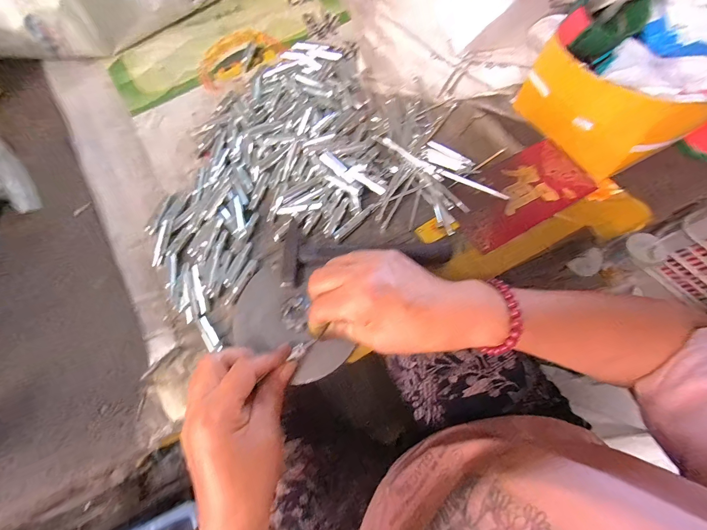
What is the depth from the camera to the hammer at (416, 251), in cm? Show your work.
Opposite edges: (283, 242), (448, 261)
Actual size parallel to the image plane ≈ 18.0 cm
Size in pixels = sqrt((448 - 283)^2 + (261 - 242)^2) = 166 px
Focal length ≈ 310 px
Depth = focal length * actual size / size in pixels = 310 * 18.0 / 166 = 33.6 cm
